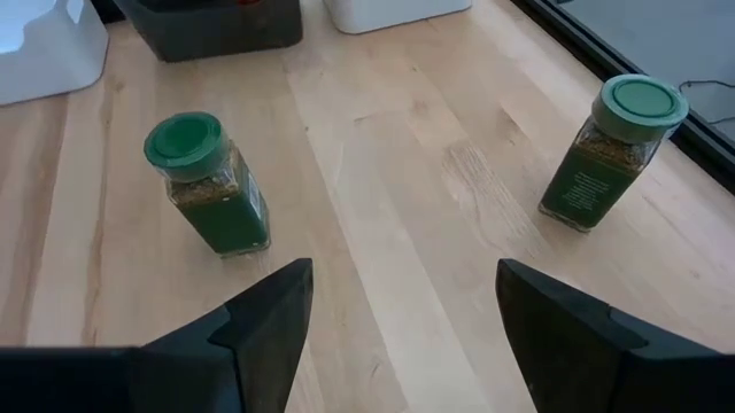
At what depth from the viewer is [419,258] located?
27.7cm

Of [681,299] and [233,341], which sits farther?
[681,299]

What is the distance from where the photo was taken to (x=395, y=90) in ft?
1.265

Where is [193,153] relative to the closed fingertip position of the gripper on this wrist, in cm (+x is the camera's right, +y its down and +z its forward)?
(-10.7, -4.9, 9.6)

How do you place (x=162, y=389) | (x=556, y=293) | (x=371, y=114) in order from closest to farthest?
(x=162, y=389) → (x=556, y=293) → (x=371, y=114)

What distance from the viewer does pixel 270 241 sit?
0.291 m

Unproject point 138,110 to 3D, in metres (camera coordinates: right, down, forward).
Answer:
(-0.244, -0.104, 0.391)

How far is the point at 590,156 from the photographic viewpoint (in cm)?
23.0

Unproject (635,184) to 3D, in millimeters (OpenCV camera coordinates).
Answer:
(218, -20, 302)

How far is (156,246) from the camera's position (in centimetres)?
29.6

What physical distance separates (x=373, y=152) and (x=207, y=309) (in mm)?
187

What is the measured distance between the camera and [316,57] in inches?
16.78

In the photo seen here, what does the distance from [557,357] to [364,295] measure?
19.3 cm

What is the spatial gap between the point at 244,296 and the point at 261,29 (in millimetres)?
414

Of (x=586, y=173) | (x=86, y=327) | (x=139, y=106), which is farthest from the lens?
(x=139, y=106)

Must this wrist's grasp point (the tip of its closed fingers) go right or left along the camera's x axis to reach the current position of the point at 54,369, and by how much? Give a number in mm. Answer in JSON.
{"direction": "left", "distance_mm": 41}

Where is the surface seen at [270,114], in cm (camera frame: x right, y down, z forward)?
(-10.0, -9.6, 37.6)

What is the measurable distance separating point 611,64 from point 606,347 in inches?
15.62

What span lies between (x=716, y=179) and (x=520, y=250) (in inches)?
7.03

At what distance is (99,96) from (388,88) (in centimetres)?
32.0

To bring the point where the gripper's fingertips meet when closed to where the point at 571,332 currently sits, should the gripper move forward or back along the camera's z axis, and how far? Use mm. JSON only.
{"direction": "back", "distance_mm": 37}

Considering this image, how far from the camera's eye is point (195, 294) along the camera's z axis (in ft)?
0.890

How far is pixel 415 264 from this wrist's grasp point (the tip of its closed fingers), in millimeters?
168

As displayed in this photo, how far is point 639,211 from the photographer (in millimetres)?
288

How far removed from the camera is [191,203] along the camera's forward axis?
0.737 feet

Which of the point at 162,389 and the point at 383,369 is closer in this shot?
the point at 162,389

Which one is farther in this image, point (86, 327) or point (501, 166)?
point (501, 166)
